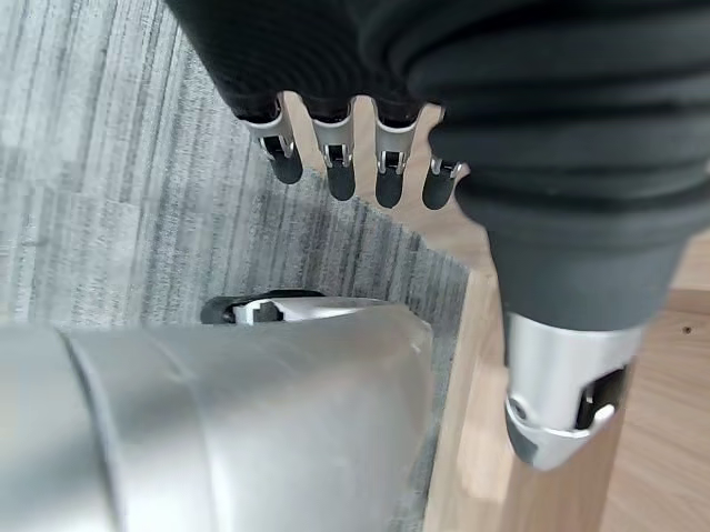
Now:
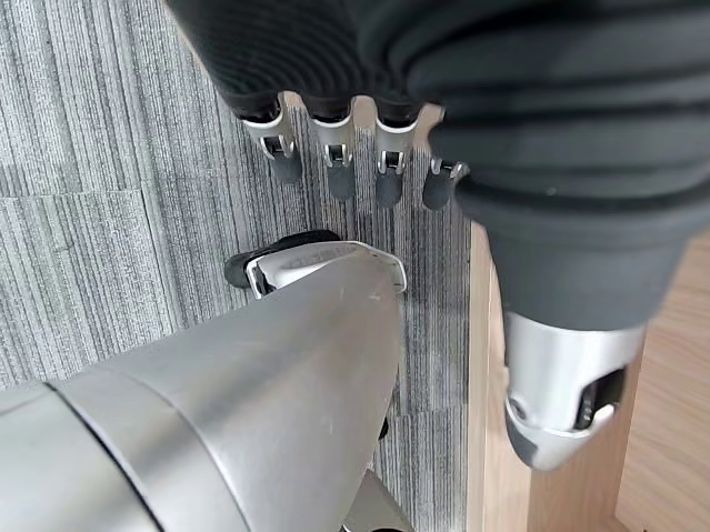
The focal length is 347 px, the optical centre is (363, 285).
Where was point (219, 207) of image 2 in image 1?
[218, 245]
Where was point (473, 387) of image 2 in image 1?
[431, 500]
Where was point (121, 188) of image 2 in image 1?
[123, 200]
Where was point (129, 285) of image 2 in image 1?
[90, 301]
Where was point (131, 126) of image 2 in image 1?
[156, 146]
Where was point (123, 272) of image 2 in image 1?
[90, 285]
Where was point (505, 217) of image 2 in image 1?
on the gripper
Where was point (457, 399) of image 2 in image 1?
[410, 510]
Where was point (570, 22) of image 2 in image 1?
on the gripper
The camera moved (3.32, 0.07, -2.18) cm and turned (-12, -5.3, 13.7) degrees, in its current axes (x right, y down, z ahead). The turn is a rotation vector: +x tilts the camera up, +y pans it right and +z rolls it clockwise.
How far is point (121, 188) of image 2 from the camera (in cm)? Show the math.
In image 1: (123, 200)
Lens distortion: small
Corrected for the turn = (123, 200) rotated by (12, 5.3, -13.7) degrees = (134, 184)
Disparity in x = 134 − 121 = 13 px
Pixels from centre = 134 − 363 = -229 px
Depth = (focal length × move right − pixels from centre × move ahead) ÷ disparity = (347 × 3.32 − (-229) × (-2.18)) ÷ 13 = (1152.04 − 499.22) ÷ 13 = 652.82 ÷ 13 = 50.2 cm
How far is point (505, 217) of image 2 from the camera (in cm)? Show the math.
In image 1: it moves with the camera, so can't triangulate
Estimated depth ≈ 5.4 cm
